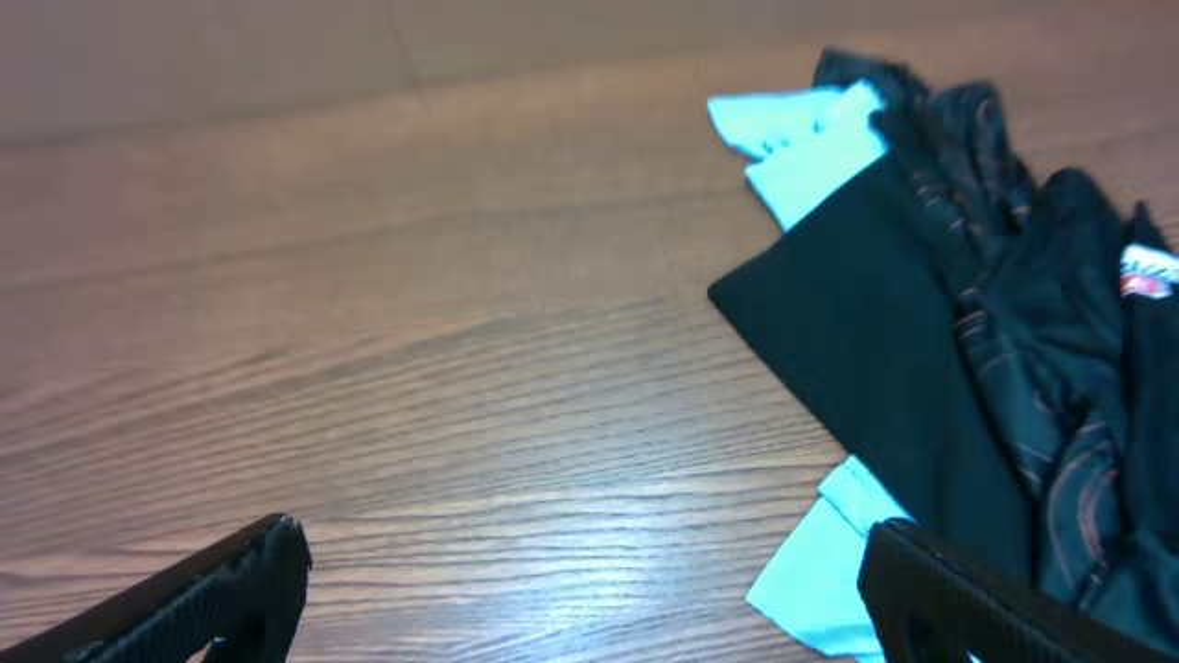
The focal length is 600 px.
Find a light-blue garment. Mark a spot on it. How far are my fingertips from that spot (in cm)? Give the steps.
Where the fingertips would meet: at (583, 548), depth ≈ 9.5 cm
Light-blue garment: at (807, 139), depth ≈ 44.5 cm
Ahead = object depth - fingertip depth = 44.5 - 9.5 = 35.0 cm
Right of the fingertips ≈ 16.7 cm
Down from the fingertips ≈ -17.7 cm
Straight-line distance = √(ahead² + right² + down²) = √(35.0² + 16.7² + (-17.7)²) = 42.6 cm
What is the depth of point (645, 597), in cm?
31.3
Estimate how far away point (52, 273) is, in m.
0.46
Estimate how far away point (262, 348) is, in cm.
41.0
